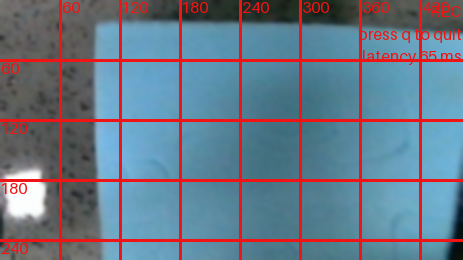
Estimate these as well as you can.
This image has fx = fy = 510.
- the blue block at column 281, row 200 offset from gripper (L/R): right by 1.0 centimeters
